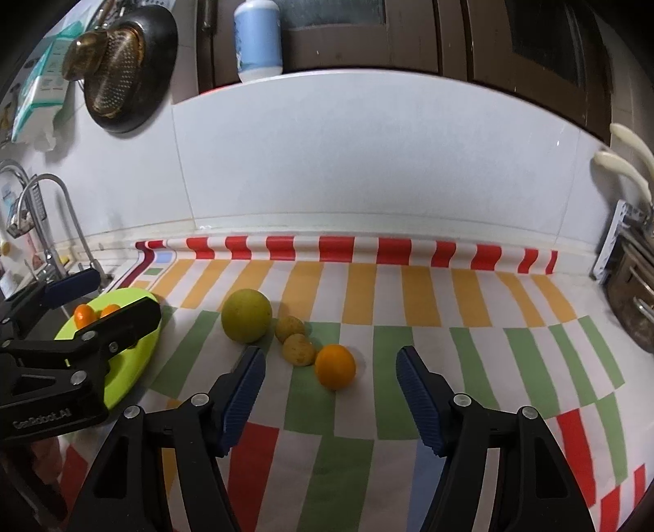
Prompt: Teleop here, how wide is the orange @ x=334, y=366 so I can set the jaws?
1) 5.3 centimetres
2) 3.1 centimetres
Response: 2)

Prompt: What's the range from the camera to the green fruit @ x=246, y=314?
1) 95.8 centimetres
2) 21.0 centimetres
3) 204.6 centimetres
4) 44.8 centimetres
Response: 2)

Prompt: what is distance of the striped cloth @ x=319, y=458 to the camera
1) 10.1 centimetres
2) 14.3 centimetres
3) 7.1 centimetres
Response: 2)

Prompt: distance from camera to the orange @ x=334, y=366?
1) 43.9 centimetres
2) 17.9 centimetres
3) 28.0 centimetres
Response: 2)

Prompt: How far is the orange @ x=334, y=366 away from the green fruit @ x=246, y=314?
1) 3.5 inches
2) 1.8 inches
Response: 1)

